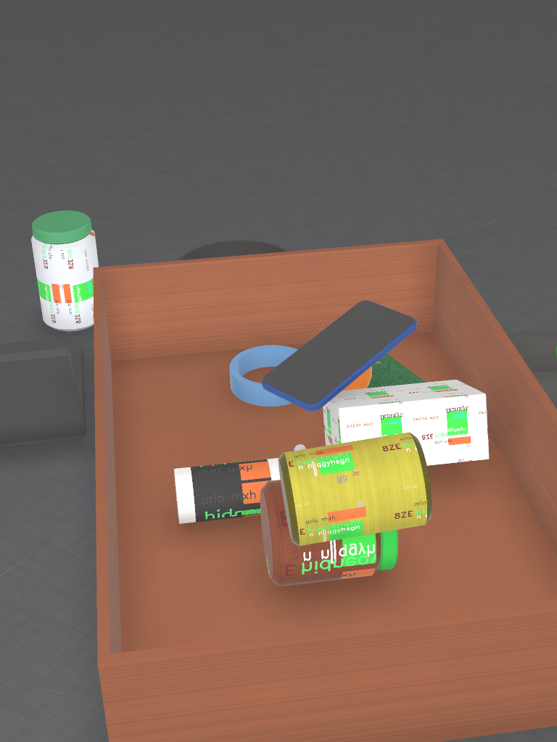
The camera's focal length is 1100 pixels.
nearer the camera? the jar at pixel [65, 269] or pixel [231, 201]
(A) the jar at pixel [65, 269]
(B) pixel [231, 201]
(A) the jar at pixel [65, 269]
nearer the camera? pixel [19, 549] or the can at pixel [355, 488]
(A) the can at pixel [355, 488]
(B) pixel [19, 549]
(A) the can at pixel [355, 488]
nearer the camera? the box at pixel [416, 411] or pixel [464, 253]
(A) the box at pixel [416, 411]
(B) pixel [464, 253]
(A) the box at pixel [416, 411]
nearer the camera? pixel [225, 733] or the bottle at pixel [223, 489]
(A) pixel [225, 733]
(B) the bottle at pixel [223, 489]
(A) pixel [225, 733]
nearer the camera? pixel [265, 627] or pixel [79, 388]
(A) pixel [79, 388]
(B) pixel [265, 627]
(B) pixel [265, 627]
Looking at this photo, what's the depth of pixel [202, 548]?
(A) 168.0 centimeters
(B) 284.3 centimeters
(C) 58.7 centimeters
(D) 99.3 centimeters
(D) 99.3 centimeters
